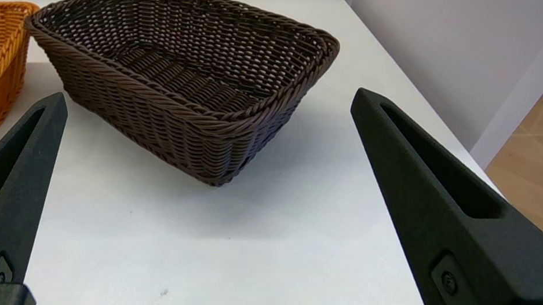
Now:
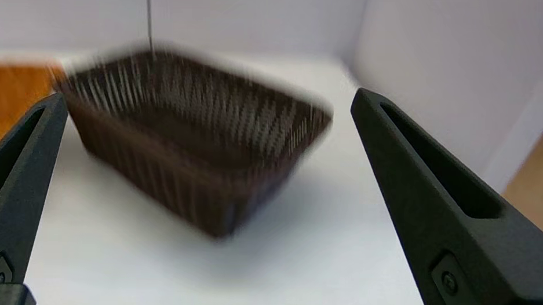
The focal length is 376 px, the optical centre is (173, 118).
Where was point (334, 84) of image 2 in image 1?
[337, 22]
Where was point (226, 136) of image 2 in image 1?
[220, 75]
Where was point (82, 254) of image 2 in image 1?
[69, 204]
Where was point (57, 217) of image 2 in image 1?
hidden
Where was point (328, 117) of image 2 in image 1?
[333, 48]
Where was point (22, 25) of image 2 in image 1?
out of view
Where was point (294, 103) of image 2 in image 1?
[295, 33]
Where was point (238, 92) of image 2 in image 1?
[233, 25]
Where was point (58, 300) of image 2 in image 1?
[45, 252]
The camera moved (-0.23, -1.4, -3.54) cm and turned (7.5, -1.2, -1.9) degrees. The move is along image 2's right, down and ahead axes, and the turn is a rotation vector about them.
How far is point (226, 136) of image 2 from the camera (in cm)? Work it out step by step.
Match in image 1: (220, 75)
Lens distortion: small
With the camera's turn undone = (220, 75) rotated by (-7.5, 1.2, 1.9) degrees = (228, 126)
Disparity in y = 126 - 136 = -10 px
Pixels from centre = 126 - 118 = 8 px
Depth = (focal length × move down - pixels from centre × move ahead) / disparity = (376 × (-1.4) - 8 × (-3.54)) / (-10) = (-526.4 - (-28.32)) / (-10) = -498.08 / (-10) = 49.8 cm
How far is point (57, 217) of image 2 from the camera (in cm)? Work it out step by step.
Match in image 1: hidden, so can't triangulate
Depth by eye ≈ 39.6 cm
